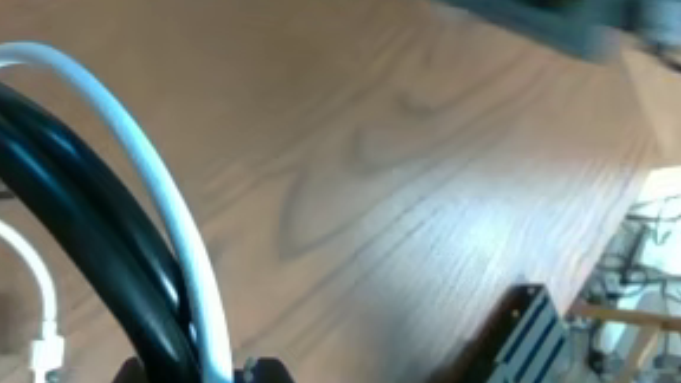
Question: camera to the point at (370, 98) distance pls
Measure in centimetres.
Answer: 57.3 centimetres

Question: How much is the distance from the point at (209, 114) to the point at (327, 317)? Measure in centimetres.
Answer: 15.6 centimetres

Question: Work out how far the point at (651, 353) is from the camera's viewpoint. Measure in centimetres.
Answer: 227.3 centimetres

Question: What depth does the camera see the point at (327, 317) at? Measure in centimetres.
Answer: 51.4 centimetres

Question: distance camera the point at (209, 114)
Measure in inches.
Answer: 18.0 inches

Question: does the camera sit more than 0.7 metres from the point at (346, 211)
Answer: No

